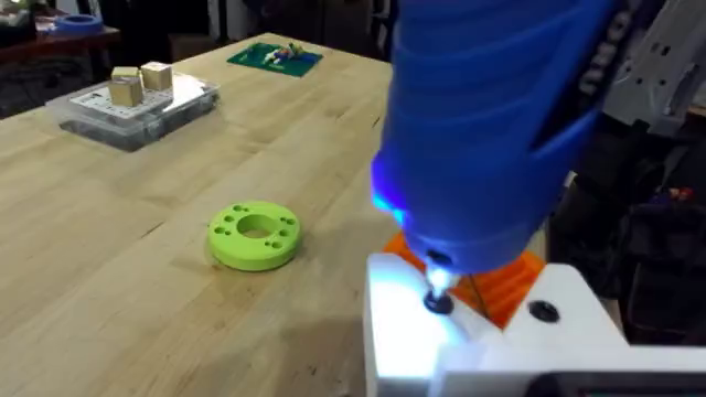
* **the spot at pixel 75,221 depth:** 390 mm.
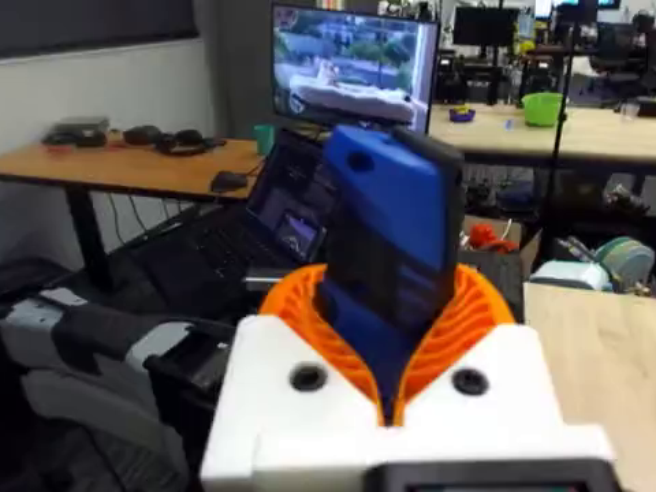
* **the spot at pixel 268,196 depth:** 1032 mm.
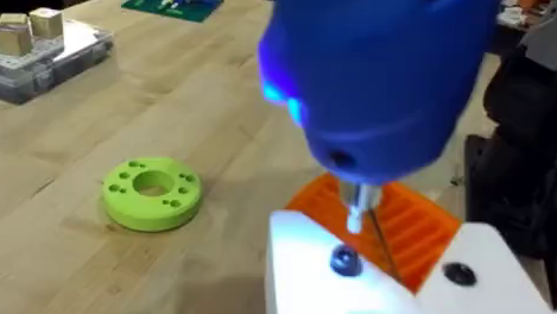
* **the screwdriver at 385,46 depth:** 72 mm.
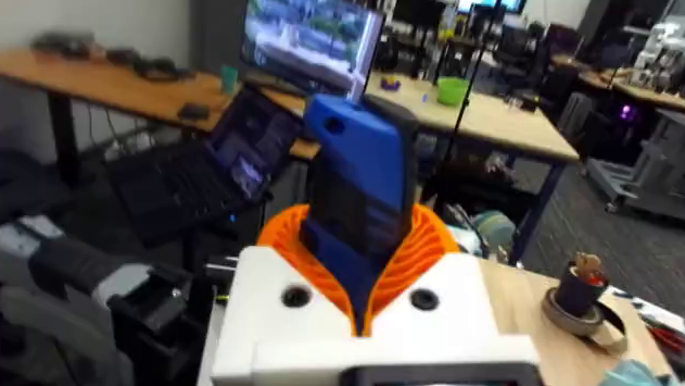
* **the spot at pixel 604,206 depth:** 3255 mm.
